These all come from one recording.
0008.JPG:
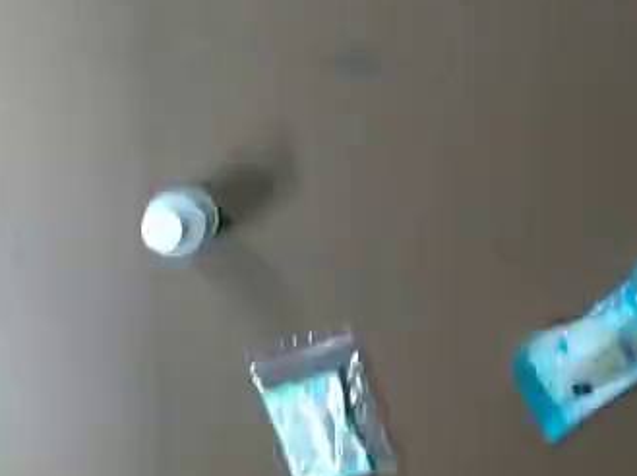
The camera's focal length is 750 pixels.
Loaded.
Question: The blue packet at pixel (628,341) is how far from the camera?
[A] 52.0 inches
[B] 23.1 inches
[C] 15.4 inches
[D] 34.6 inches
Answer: [B]

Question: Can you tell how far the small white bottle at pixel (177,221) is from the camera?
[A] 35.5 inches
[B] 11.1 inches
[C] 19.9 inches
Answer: [C]

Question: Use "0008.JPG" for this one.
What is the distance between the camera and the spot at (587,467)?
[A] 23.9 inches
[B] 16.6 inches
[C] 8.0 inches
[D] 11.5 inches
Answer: [A]

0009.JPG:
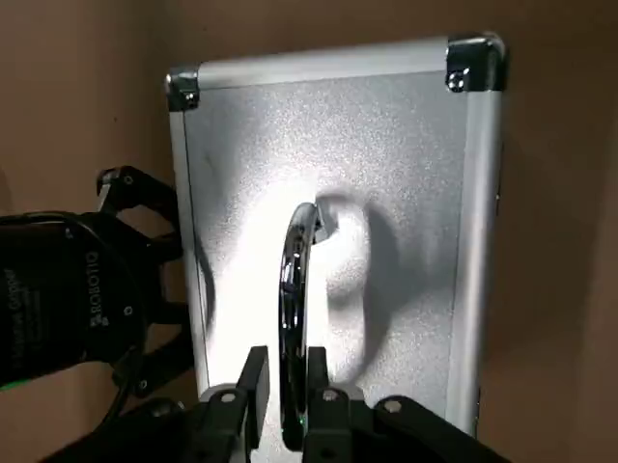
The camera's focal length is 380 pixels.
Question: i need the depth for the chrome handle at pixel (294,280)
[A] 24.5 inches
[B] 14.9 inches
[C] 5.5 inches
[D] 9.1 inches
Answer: [C]

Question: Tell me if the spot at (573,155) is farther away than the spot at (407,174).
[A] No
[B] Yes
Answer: [B]

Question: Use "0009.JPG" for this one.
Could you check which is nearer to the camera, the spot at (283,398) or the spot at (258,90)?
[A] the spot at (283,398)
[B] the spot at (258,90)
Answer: [A]

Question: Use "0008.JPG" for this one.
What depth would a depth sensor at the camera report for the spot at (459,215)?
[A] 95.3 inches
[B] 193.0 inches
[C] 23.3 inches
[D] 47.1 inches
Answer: [C]

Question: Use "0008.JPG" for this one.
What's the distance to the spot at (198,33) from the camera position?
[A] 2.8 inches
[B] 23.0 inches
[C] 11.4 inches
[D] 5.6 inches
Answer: [B]

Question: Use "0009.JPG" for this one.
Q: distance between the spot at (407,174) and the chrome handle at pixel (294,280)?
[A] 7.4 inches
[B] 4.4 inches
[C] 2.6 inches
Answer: [C]

